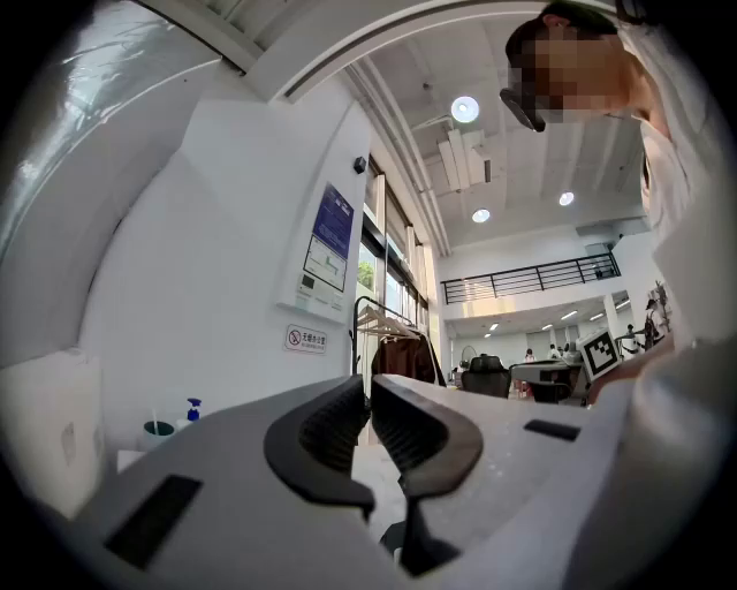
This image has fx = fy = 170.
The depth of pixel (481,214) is 428.4 centimetres.
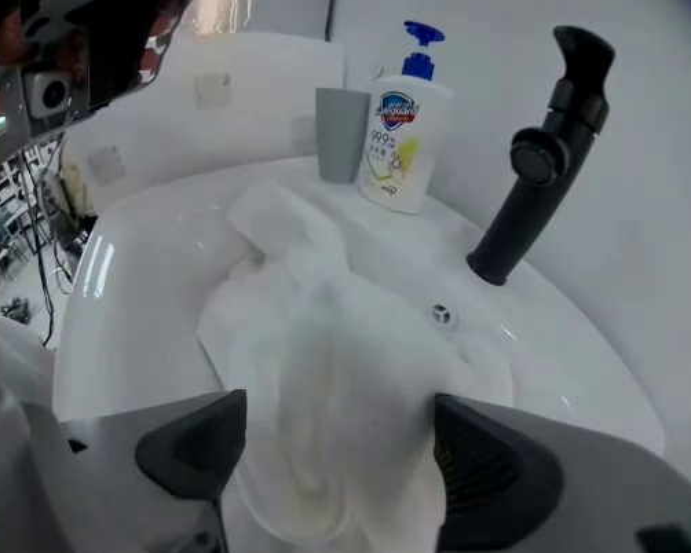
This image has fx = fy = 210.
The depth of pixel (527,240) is 14.6 centimetres.
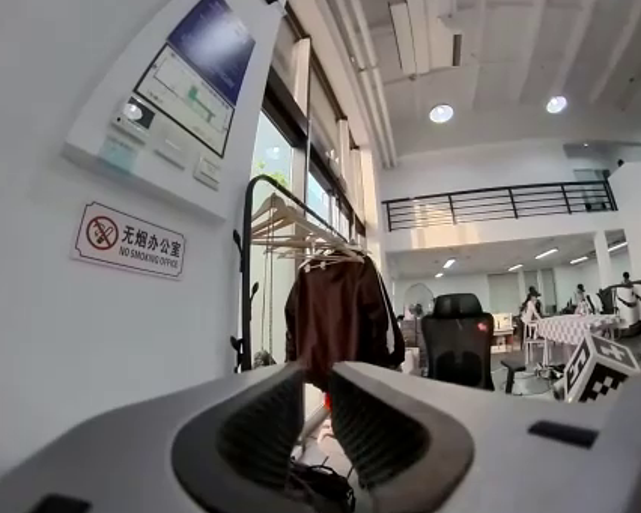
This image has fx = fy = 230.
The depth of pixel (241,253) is 61.8 centimetres.
